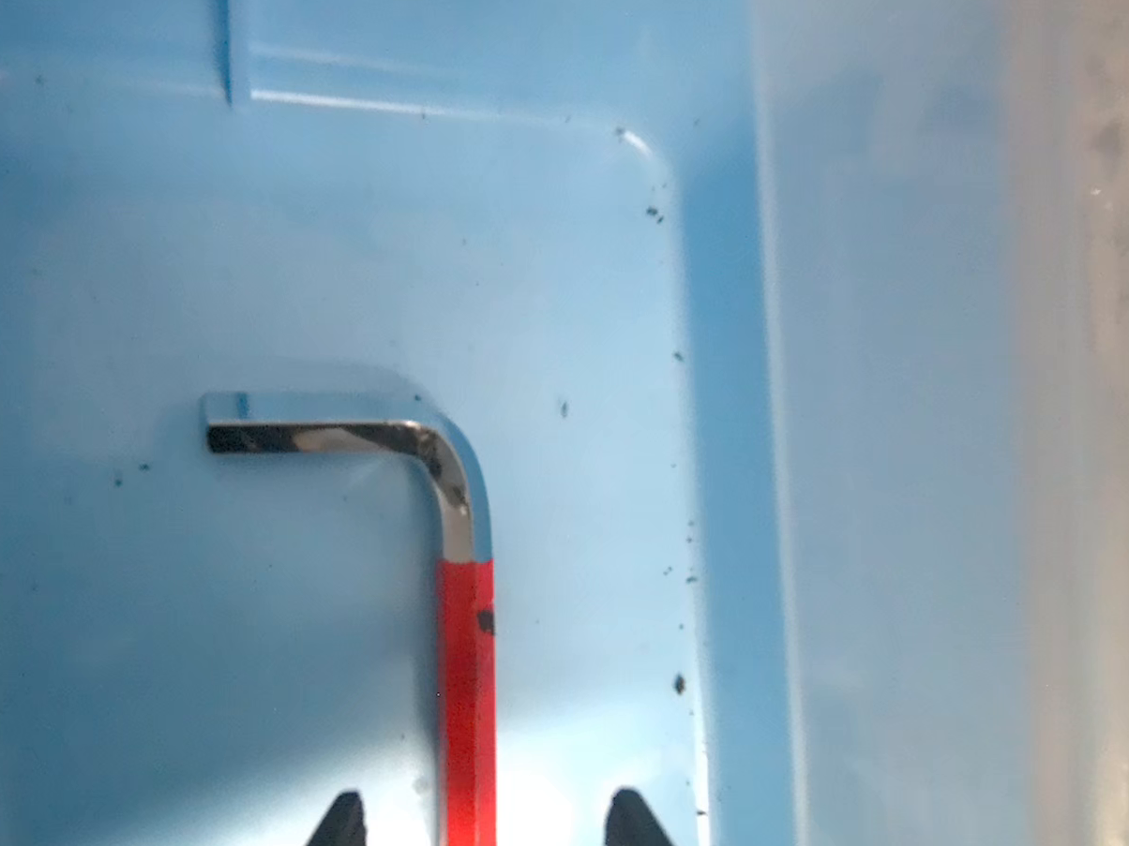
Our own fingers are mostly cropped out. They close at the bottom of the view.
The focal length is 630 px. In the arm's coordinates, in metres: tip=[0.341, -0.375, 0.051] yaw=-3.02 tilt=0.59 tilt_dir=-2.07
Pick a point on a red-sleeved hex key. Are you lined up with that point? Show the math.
Red-sleeved hex key: at (466, 732)
Going straight down, the gripper lands at: (417, 746)
Gap right in the image ≈ 0.008 m
Gap up in the image ≈ 0.003 m
Image right, in the arm's axes = (cos(yaw), sin(yaw)) = (cos(-3.02), sin(-3.02)) = (-0.993, -0.121)
Image up, in the arm's axes = (-sin(yaw), cos(yaw)) = (0.121, -0.993)
Move = gap right * image right + gap up * image up = 0.008 * (-0.993, -0.121) + 0.003 * (0.121, -0.993) = (-0.008, -0.004) m
Target = tip + move = (0.341, -0.375) + (-0.008, -0.004) = (0.333, -0.379) m
Distance to move = sqrt((-0.008)^2 + (-0.004)^2) = 0.009 m
Lined up (within 0.02 m)? 0.009 < 0.02, so yes
